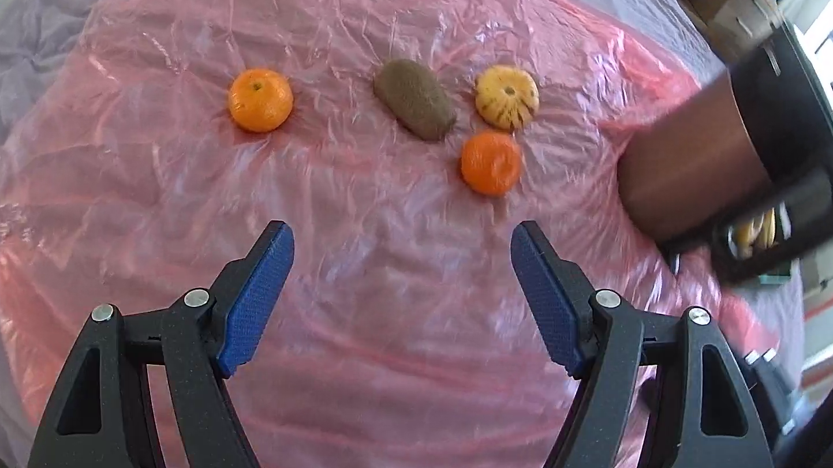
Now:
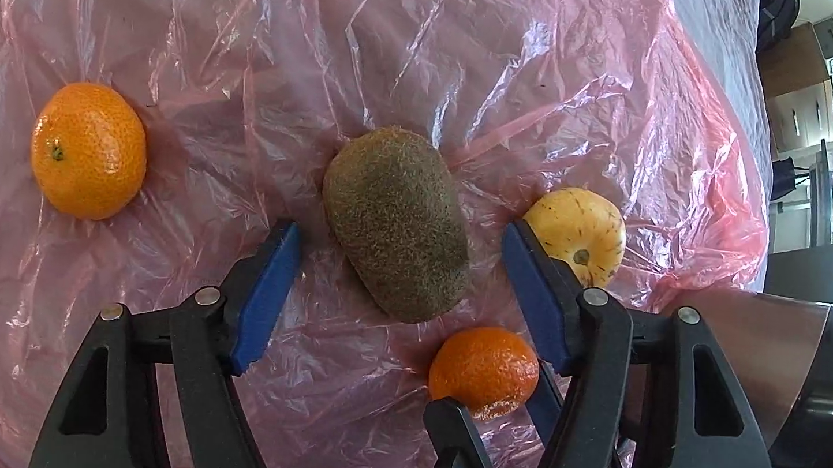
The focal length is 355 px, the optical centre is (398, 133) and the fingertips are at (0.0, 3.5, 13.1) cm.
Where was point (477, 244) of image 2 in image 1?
[457, 109]
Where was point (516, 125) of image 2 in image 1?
[451, 55]
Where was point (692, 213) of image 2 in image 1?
[601, 79]
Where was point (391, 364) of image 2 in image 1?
[436, 166]
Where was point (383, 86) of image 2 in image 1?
[385, 52]
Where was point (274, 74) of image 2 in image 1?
[340, 56]
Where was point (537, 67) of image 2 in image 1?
[452, 30]
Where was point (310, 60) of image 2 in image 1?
[352, 49]
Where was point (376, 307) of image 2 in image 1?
[418, 137]
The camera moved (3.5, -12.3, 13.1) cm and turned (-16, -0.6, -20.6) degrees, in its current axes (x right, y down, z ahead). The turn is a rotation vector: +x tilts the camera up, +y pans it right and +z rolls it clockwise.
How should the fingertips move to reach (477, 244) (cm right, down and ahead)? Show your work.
Same point in image 1: (457, 109)
Lens distortion: small
With the camera's turn undone = (457, 109) rotated by (16, 0.6, 20.6) degrees = (487, 32)
Disparity in y = 32 − 244 = -212 px
Pixels from centre = 32 − 133 = -101 px
Depth = (focal length × move down − pixels from centre × move ahead) / disparity = (355 × (-12.3) − (-101) × 13.1) / (-212) = (-4366.5 − (-1323.1)) / (-212) = -3043.4 / (-212) = 14.4 cm
Right of the camera ≈ 3.4 cm
Down from the camera ≈ 4.8 cm
Offset = (right, down, depth) − fingertips = (3.4, 4.8, 14.4) − (0.0, 3.5, 13.1) = (3.4, 1.3, 1.3) cm
Between the fingers? maybe
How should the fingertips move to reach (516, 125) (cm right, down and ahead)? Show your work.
Same point in image 1: (451, 55)
Lens distortion: small
With the camera's turn undone = (451, 55) rotated by (16, 0.6, 20.6) degrees = (506, -29)
Disparity in y = -29 − 125 = -154 px
Pixels from centre = -29 − 133 = -162 px
Depth = (focal length × move down − pixels from centre × move ahead) / disparity = (355 × (-12.3) − (-162) × 13.1) / (-154) = (-4366.5 − (-2122.2)) / (-154) = -2244.3 / (-154) = 14.6 cm
Right of the camera ≈ 5.1 cm
Down from the camera ≈ -0.3 cm
Offset = (right, down, depth) − fingertips = (5.1, -0.3, 14.6) − (0.0, 3.5, 13.1) = (5.1, -3.8, 1.5) cm
Between the fingers? no
